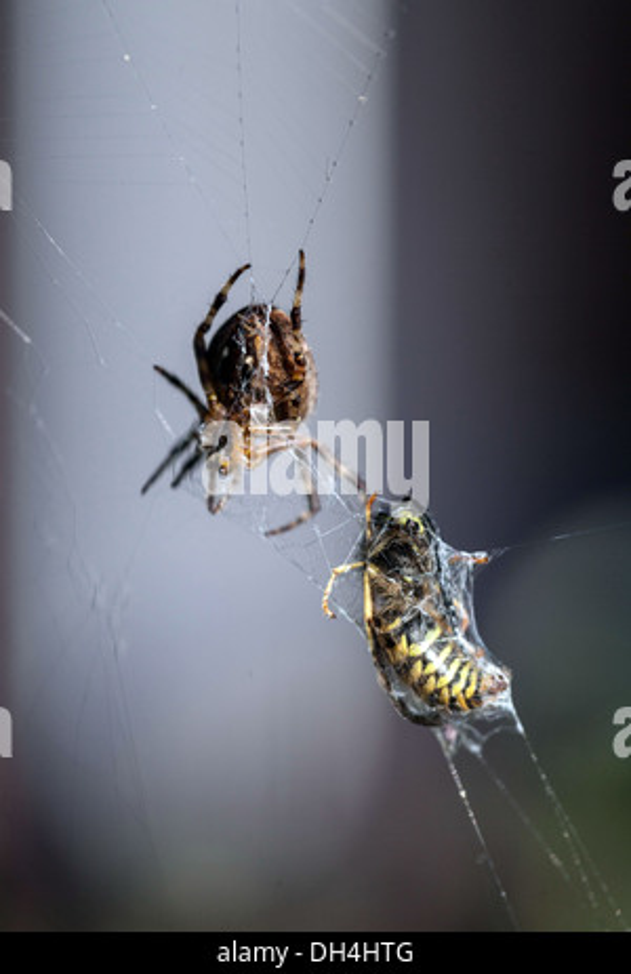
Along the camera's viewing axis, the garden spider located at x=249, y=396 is 9 cm out.
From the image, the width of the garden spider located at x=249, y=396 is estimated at 1 cm.
